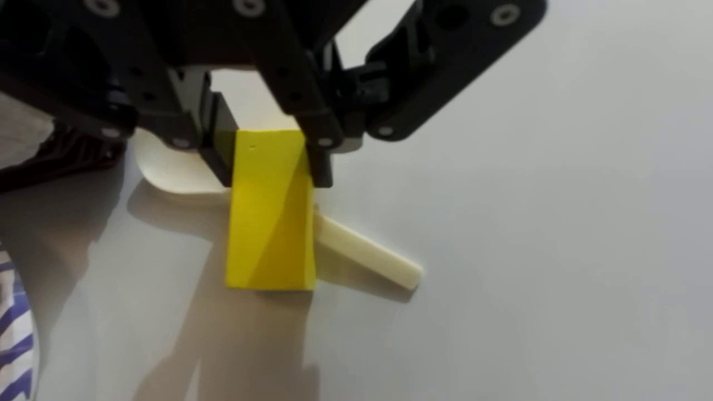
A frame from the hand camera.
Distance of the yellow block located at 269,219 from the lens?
That's 15.8 cm.

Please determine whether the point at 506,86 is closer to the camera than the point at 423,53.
No

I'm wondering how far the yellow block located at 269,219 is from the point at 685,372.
My estimate is 15.9 cm.

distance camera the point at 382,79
It's about 11.7 cm away.

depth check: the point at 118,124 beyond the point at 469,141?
No

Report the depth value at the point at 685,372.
I'd say 14.4 cm.

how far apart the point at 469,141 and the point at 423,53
Around 8.8 cm, point to point.

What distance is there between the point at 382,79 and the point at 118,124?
Just about 7.7 cm.

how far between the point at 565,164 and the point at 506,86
Around 4.1 cm, point to point.

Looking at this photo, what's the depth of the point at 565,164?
Approximately 16.6 cm.

